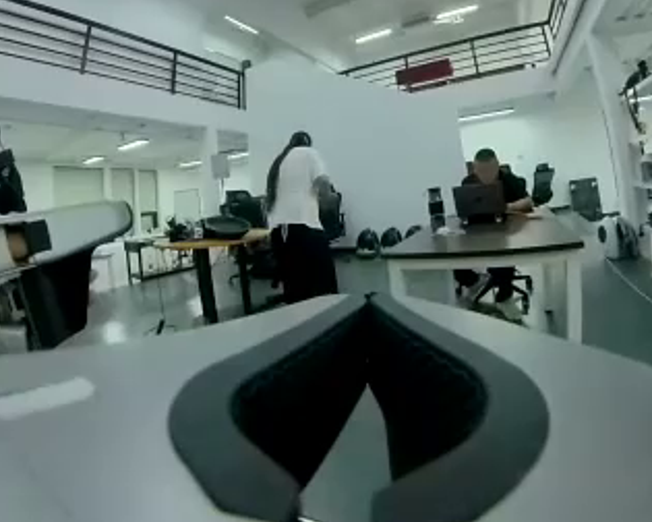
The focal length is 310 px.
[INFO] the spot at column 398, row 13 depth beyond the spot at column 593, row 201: 1.79 metres
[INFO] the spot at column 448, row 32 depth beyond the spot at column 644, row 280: 5.03 metres
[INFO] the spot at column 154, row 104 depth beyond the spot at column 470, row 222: 2.27 metres
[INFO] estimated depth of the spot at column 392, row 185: 4.23 metres
